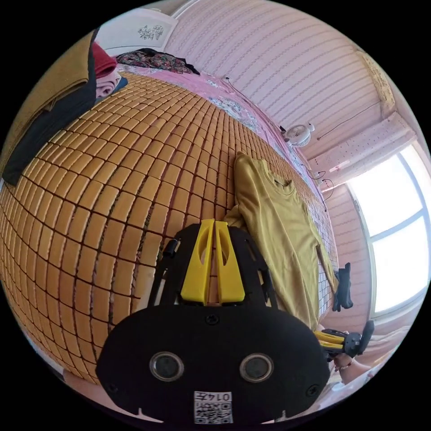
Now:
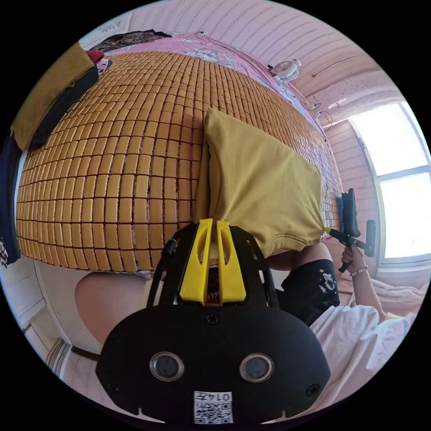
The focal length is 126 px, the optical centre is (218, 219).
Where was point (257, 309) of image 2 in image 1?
on the gripper
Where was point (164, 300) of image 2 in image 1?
on the gripper
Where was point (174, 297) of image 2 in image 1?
on the gripper
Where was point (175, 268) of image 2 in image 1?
on the gripper
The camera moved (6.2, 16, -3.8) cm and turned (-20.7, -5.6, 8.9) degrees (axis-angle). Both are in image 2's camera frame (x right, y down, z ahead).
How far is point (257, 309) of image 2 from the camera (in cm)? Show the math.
Same point in image 1: it moves with the camera, so can't triangulate
Estimated depth ~ 4.8 cm
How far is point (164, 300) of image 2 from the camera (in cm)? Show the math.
Same point in image 1: it moves with the camera, so can't triangulate
Estimated depth ~ 5.5 cm
